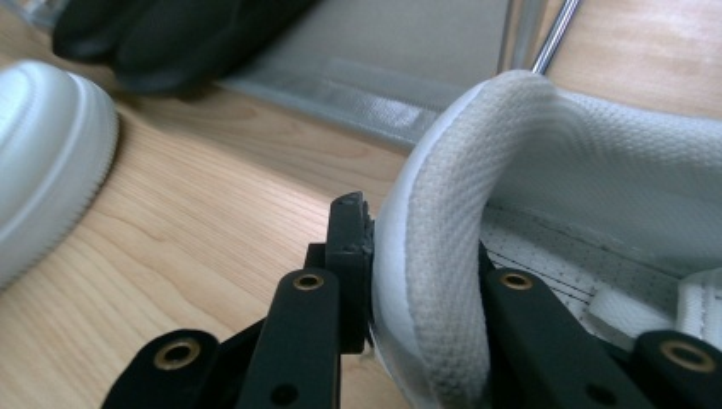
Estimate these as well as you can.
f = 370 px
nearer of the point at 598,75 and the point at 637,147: The point at 637,147.
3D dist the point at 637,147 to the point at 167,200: 232 mm.
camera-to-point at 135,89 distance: 228 mm.
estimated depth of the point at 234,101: 249 mm.
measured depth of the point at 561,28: 201 mm.
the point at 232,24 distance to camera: 225 mm.
